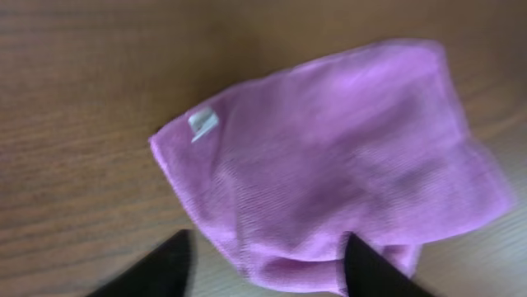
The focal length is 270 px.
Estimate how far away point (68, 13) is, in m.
0.207
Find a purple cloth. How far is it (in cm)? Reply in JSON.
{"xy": [339, 153], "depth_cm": 22.2}
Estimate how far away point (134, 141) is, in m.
0.206
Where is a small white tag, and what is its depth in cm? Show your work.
Location: (203, 120)
Endpoints: (194, 113), (207, 132)
Span in pixels = sqrt((207 - 194)**2 + (132 - 113)**2) = 23 px
Physical span ~ 1.8 cm
Depth = focal length * physical span / span in pixels = 270 * 1.8 / 23 = 21.1 cm
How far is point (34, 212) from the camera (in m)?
0.186
